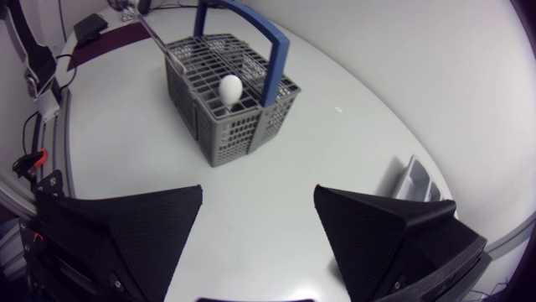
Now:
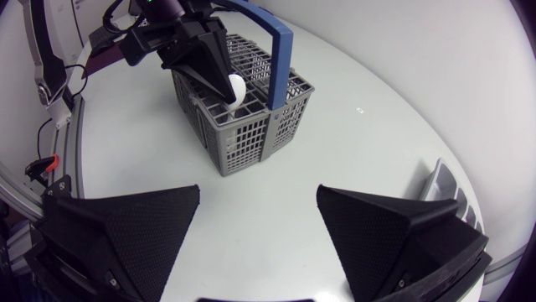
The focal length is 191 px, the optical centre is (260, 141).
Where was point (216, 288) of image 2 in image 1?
[211, 274]
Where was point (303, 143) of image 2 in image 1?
[286, 138]
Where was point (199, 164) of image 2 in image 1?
[190, 155]
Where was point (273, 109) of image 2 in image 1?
[265, 106]
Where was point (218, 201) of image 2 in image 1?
[209, 191]
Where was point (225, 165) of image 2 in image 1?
[216, 156]
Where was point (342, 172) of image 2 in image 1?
[321, 165]
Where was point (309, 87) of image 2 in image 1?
[296, 88]
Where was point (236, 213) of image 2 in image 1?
[227, 202]
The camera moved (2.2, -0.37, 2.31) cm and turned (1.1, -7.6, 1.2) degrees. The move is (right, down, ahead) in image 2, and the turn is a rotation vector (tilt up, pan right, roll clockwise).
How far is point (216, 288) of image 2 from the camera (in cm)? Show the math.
Match in image 1: (211, 274)
Lens distortion: too large to triangulate
Depth: about 18.5 cm
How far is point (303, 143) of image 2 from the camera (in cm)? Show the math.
Match in image 1: (286, 138)
Lens distortion: small
Corrected for the turn = (286, 138) rotated by (-1.1, 7.6, -1.2) degrees = (312, 141)
Parallax in x = 312 - 303 = 9 px, too small to triangulate
Depth: about 34.2 cm
